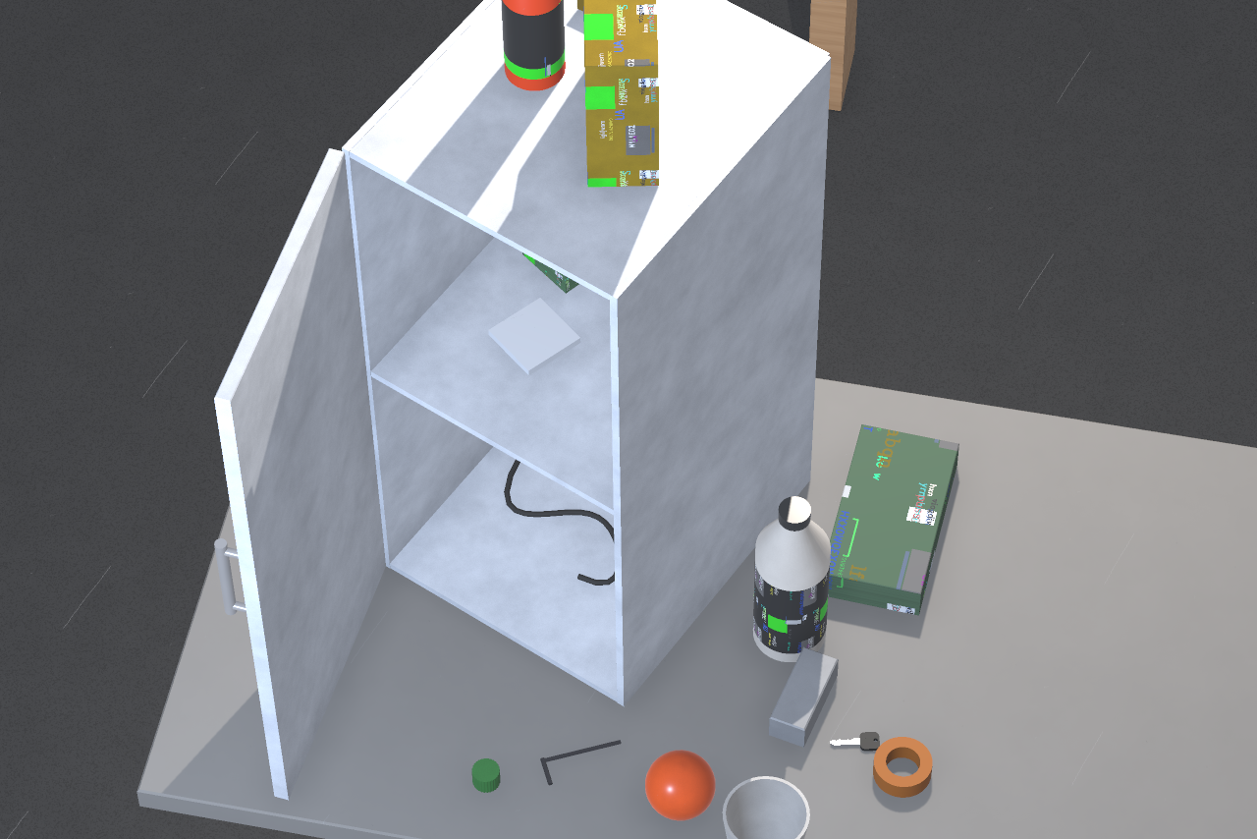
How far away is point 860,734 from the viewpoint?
3803 millimetres

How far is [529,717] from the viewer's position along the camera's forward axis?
3.821 m

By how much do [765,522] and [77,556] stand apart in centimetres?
124.4

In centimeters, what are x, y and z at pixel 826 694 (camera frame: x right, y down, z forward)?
(18.6, 25.8, 381.9)

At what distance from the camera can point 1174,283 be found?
16.771 ft

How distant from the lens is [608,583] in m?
3.896

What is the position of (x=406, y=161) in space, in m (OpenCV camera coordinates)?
(-0.187, -0.217, 3.412)

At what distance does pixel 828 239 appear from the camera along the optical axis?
16.923ft

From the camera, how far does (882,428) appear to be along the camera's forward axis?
3.969 meters

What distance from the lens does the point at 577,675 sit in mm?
3841

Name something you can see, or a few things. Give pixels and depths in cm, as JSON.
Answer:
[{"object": "ball", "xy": [680, 785], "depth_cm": 370.6}, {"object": "key", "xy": [861, 741], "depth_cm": 379.8}]

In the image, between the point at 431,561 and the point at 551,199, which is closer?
the point at 551,199

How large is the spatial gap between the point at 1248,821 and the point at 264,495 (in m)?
0.984

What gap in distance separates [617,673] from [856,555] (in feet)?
0.882

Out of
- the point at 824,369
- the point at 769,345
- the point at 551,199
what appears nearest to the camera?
the point at 551,199

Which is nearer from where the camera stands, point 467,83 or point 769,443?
point 467,83

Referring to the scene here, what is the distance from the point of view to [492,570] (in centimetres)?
391.1

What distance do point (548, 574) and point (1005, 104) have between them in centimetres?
159.4
